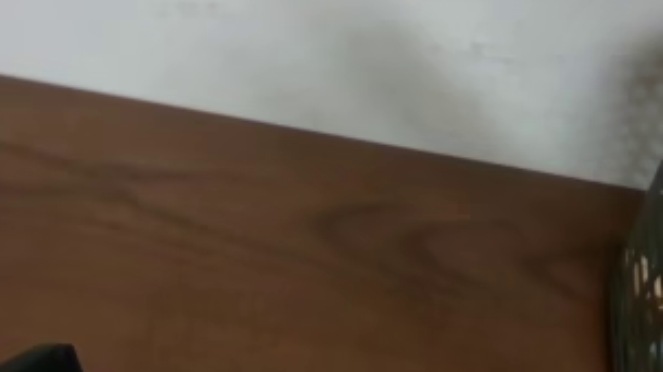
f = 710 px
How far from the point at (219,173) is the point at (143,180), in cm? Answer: 6.9 cm
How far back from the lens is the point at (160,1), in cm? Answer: 61.7 cm
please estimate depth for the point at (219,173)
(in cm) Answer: 69.2 cm
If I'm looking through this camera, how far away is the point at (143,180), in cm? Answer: 68.6 cm
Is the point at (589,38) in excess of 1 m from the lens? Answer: No
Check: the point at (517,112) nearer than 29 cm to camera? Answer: No
